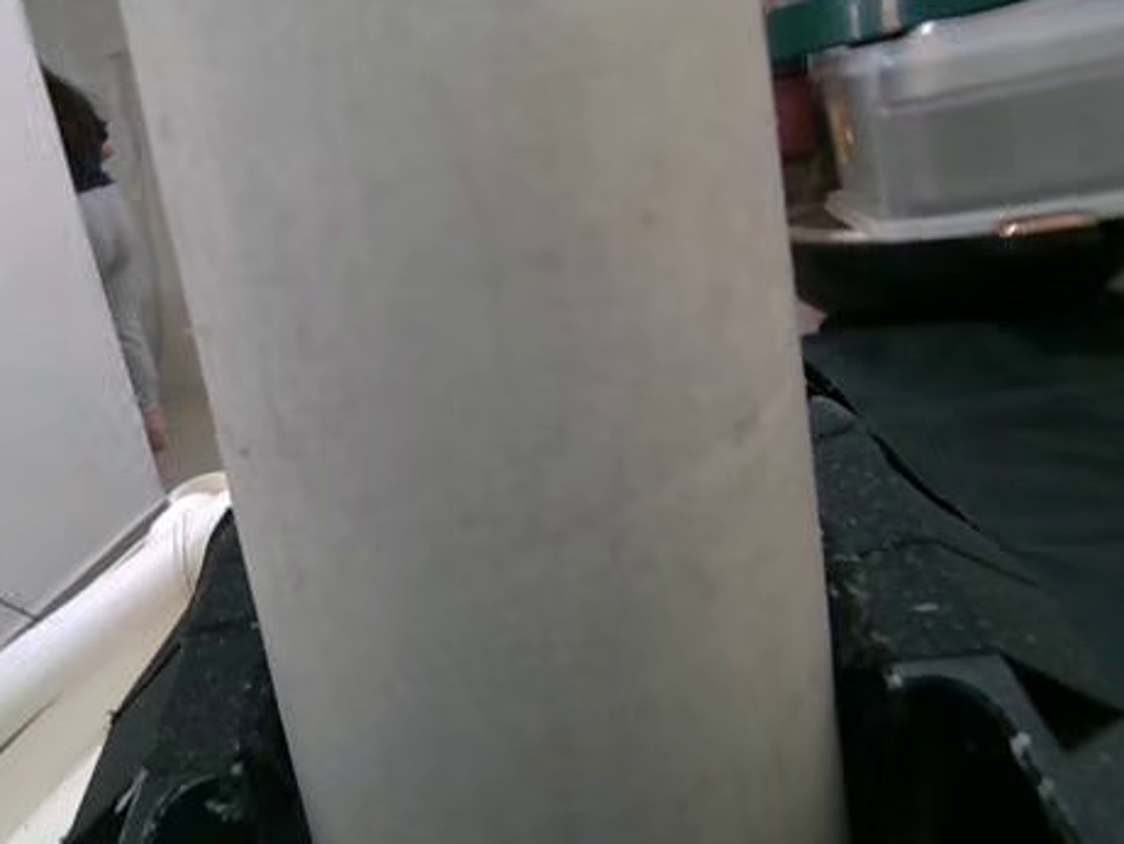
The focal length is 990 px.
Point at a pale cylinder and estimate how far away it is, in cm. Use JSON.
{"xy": [503, 357], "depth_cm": 5.3}
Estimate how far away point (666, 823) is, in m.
0.056
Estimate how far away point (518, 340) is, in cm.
5.3
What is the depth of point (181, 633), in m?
0.071
